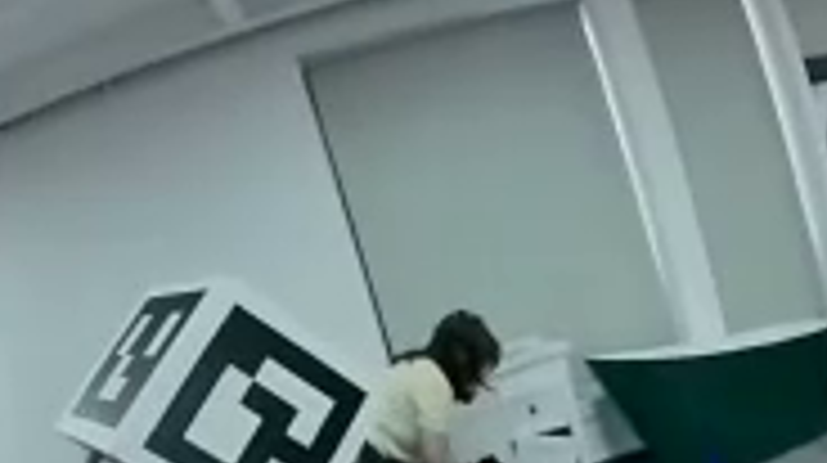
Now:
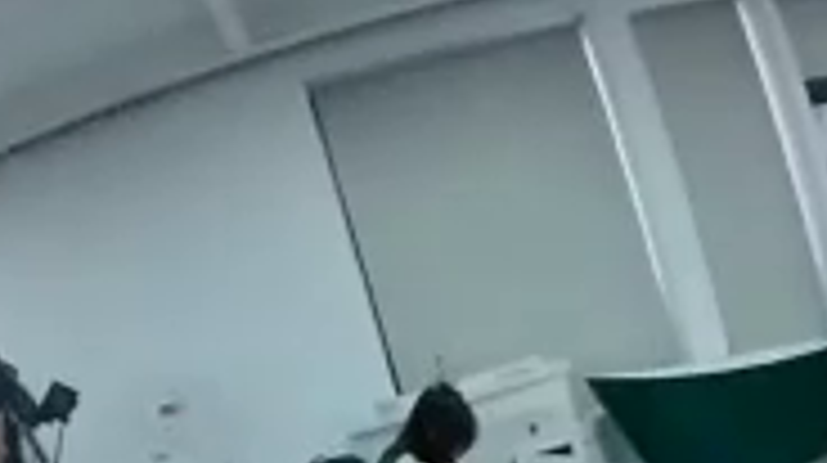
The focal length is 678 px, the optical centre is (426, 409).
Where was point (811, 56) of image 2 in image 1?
[810, 34]
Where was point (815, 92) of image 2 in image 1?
[814, 70]
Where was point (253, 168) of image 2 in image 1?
[245, 145]
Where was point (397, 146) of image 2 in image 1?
[393, 121]
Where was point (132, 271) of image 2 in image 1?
[124, 252]
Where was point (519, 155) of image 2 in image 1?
[516, 131]
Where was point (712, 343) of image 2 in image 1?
[709, 323]
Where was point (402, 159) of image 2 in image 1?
[397, 135]
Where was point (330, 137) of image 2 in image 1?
[324, 112]
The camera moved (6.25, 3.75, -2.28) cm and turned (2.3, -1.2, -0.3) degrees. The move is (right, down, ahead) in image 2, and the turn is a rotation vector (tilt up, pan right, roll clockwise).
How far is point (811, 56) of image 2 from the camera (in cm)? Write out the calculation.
Same point in image 1: (810, 34)
Lens distortion: too large to triangulate
Estimated depth ~ 365.0 cm
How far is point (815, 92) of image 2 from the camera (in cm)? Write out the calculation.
Same point in image 1: (814, 70)
Lens distortion: too large to triangulate
Estimated depth ~ 368.2 cm
